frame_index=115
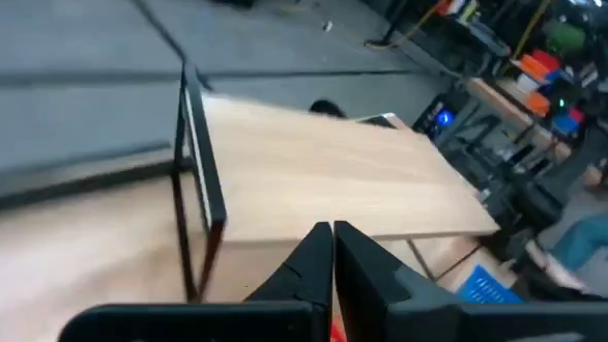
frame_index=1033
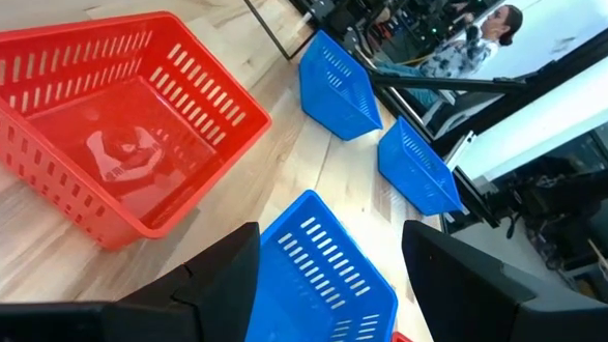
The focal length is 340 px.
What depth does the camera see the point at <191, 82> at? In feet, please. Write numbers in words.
One foot
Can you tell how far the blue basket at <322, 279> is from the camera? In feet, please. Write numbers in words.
One foot
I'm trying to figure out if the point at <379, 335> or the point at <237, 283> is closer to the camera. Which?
The point at <237, 283>
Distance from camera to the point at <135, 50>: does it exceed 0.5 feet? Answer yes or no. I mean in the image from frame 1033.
Yes
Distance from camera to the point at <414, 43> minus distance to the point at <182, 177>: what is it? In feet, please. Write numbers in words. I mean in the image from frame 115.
Thirteen feet
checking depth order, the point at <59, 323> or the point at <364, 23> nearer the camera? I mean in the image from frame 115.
The point at <59, 323>
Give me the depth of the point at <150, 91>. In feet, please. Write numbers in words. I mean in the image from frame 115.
Six feet
